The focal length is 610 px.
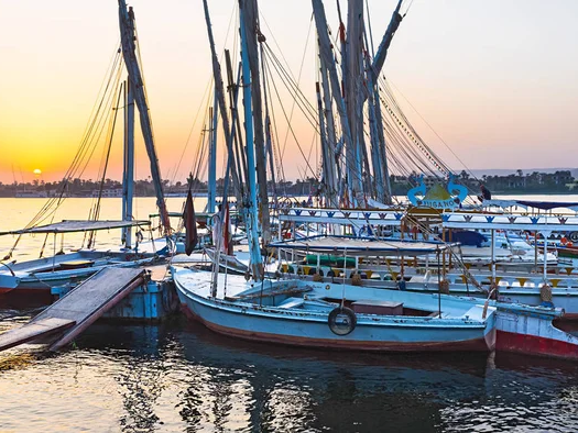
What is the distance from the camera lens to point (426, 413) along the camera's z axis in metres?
17.1

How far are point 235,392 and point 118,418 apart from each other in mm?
3596

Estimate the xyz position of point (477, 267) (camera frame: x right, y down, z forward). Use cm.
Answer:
(934, 254, 3063)

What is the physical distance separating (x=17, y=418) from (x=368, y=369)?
35.7 ft

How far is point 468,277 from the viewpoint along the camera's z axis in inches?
1093

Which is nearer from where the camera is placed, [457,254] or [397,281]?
[397,281]

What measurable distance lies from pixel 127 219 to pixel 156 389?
67.9ft

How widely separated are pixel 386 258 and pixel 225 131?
1076 centimetres

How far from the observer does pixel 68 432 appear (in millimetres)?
16163

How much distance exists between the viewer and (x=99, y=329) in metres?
26.9

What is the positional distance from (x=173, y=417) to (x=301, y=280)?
10.4m

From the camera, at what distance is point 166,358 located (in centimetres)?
2243

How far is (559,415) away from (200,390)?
10379 mm

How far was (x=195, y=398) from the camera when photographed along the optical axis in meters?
18.4

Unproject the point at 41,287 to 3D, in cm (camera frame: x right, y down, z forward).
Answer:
(-1298, 372, 3199)

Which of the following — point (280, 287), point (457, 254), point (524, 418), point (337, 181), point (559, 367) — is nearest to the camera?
point (524, 418)

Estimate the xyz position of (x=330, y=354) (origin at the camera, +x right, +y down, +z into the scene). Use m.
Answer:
(1.51, 4.99, 22.20)

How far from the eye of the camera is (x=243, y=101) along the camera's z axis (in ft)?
82.6

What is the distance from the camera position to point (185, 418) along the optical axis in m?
17.0

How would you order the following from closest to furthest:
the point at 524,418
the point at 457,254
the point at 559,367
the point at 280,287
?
the point at 524,418 → the point at 559,367 → the point at 280,287 → the point at 457,254

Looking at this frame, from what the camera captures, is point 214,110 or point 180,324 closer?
point 180,324

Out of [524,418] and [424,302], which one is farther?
[424,302]

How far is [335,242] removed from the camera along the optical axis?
25877 millimetres
